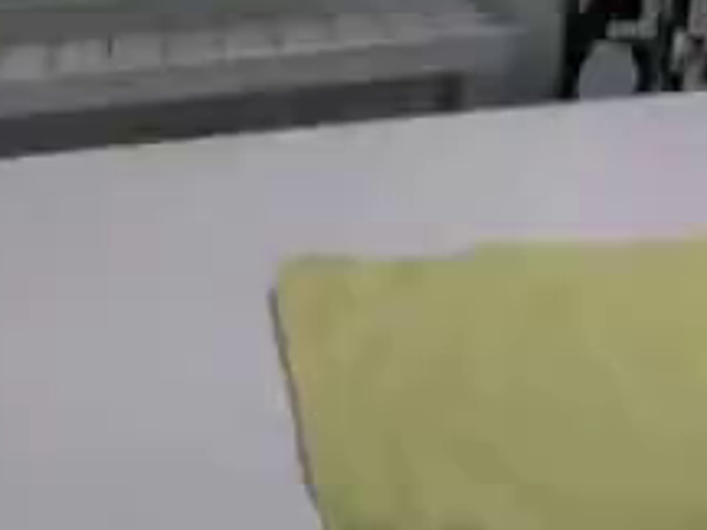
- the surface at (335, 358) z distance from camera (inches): 16.4
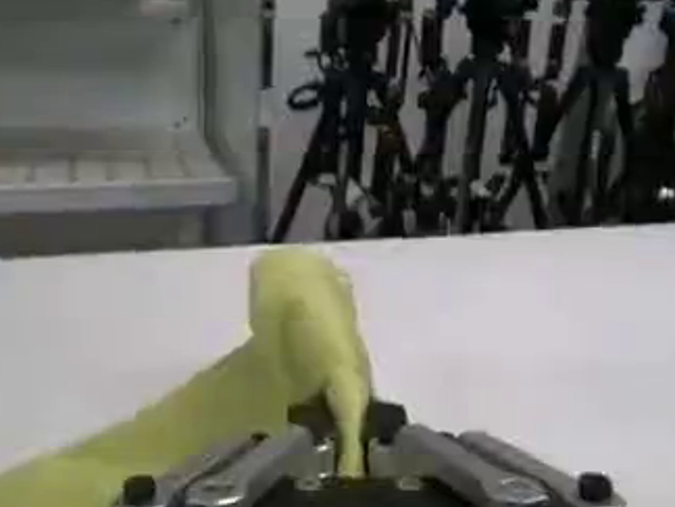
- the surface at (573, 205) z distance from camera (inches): 56.2
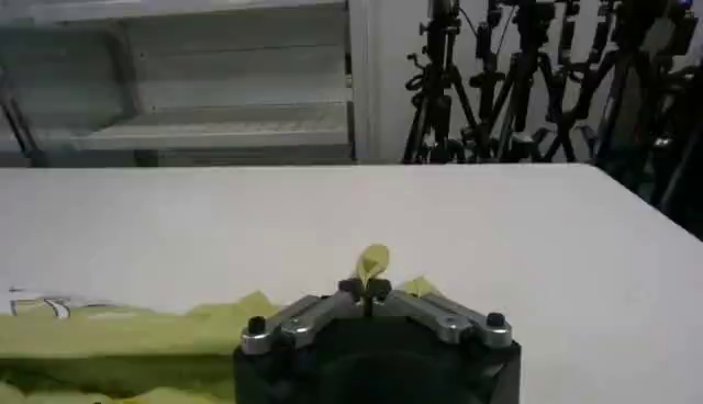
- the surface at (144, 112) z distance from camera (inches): 56.2
